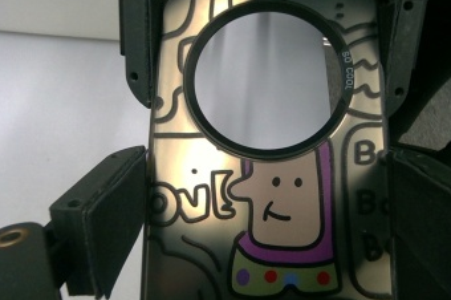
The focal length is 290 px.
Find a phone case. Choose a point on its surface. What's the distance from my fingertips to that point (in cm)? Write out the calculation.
Where the fingertips would meet: at (258, 163), depth: about 11.4 cm
Phone case: at (246, 244), depth: about 8.2 cm
Ahead = object depth - fingertip depth = 8.2 - 11.4 = -3.2 cm
Right of the fingertips: about -0.6 cm
Down from the fingertips: about 2.1 cm
Straight-line distance = sqrt(ahead^2 + right^2 + down^2) = sqrt((-3.2)^2 + (-0.6)^2 + 2.1^2) = 3.9 cm
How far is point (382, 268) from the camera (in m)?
0.08
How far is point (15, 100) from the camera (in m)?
0.22
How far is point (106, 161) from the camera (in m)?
0.08
